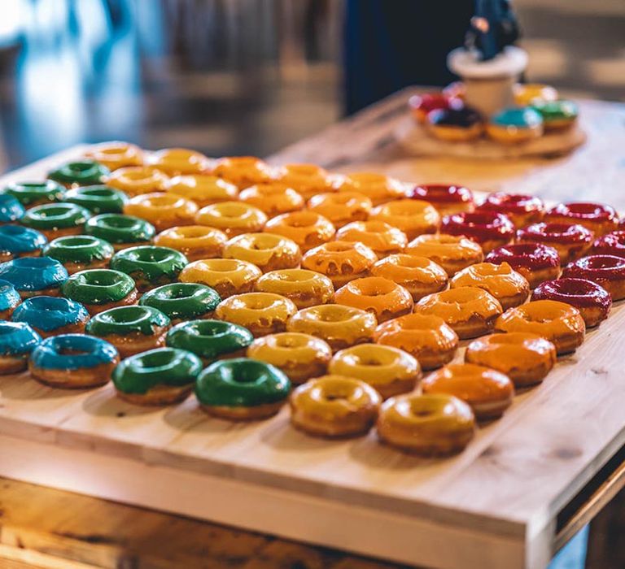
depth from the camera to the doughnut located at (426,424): 165.5 cm.
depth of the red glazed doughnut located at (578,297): 195.0 cm.
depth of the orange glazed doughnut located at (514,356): 179.6 cm.
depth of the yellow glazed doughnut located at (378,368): 176.6 cm.
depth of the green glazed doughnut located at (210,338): 183.4 cm.
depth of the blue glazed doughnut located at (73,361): 179.1 cm.
